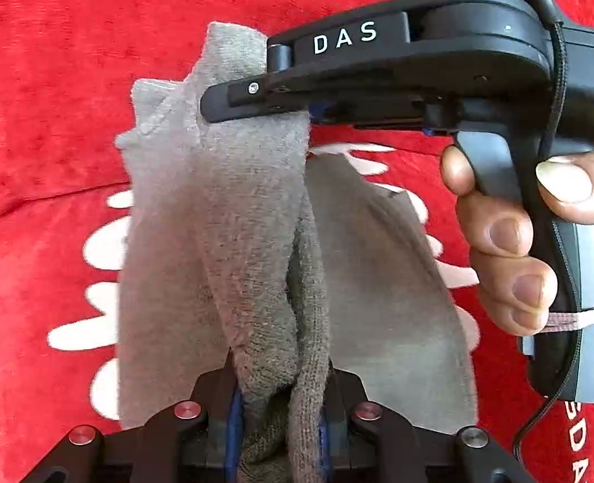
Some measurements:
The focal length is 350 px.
Tell me the distance between the camera and the spot at x=193, y=443.
=> 6.9cm
How far off is the spot at x=231, y=180 from whoever took this picture?
=> 13.3cm
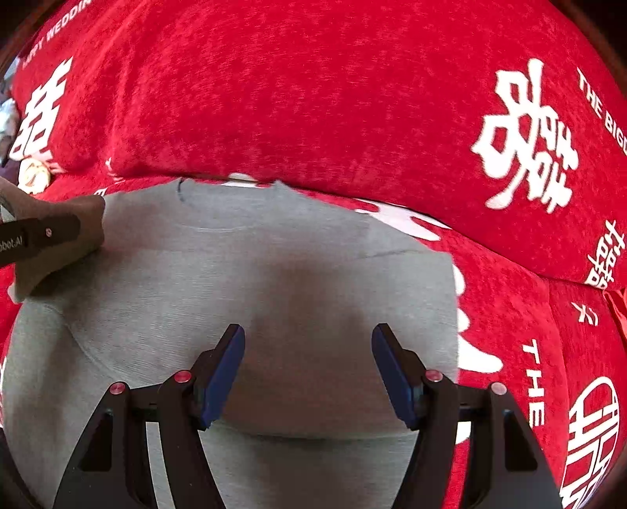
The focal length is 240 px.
Tell me the distance between the camera and the spot at x=384, y=275.
=> 18.2cm
How far off is the spot at x=318, y=264 from whoever took this picture?
=> 19.4cm
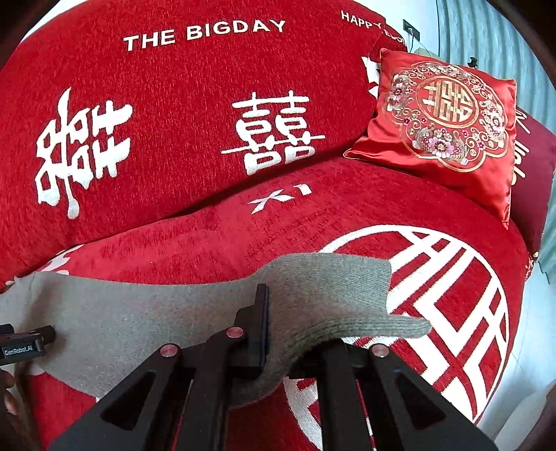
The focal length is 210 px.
Tell me the distance between the camera and the spot at x=199, y=150.
=> 30.5cm
How far off is the spot at x=334, y=216 from whoever took this picture?
=> 28.9cm
